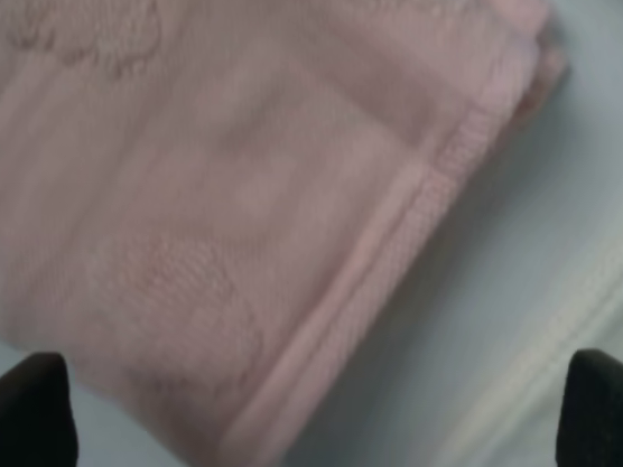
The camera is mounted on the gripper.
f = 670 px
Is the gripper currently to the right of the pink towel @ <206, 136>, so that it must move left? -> Yes
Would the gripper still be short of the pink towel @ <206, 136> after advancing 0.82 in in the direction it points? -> Yes
